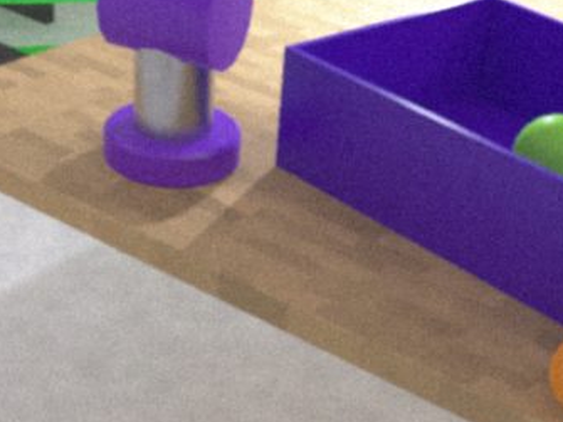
Question: How far from the spot at pixel (274, 263) is the spot at pixel (373, 88)? In cm, please. Answer in JSON.
Answer: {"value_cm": 17.4}

Question: Is the distance from the camera to the spot at pixel (61, 244) smaller than the distance from the camera to the spot at pixel (373, 88)? Answer in JSON.
Answer: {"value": false}

Question: Say how far the spot at pixel (547, 254) is from the spot at pixel (207, 160). In cm, please. Answer in JSON.
Answer: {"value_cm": 32.7}

Question: Distance of the spot at pixel (380, 214) from the lens? In cm, please. Answer in JSON.
Answer: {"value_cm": 112.4}

Question: What is the direct line distance between the spot at pixel (318, 101) and the spot at pixel (61, 244)? In cm, please. Answer in JSON.
Answer: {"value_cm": 140.5}

Question: Camera distance of the spot at pixel (318, 101)? In cm, please. Answer in JSON.
Answer: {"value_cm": 114.3}

Question: How far away from the viewer does the spot at pixel (274, 263) sit? In cm, please. Answer in JSON.
Answer: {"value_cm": 105.7}

Question: Depth reading at the spot at pixel (547, 254)? In cm, please. Answer in JSON.
Answer: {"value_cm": 99.4}

